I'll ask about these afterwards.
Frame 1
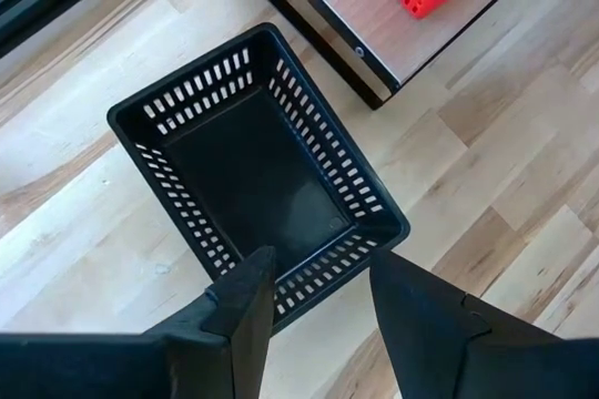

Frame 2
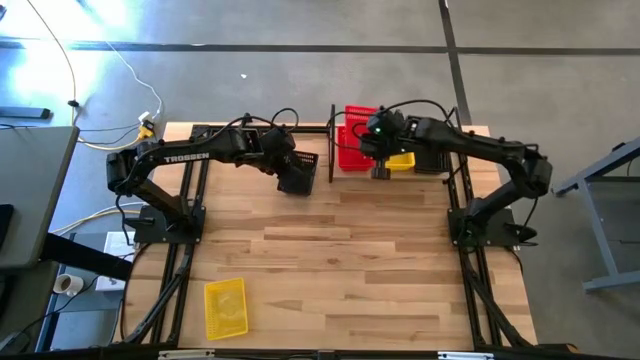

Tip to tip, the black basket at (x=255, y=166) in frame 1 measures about 6.2 inches.
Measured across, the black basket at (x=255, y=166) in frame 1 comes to 4.4 inches.
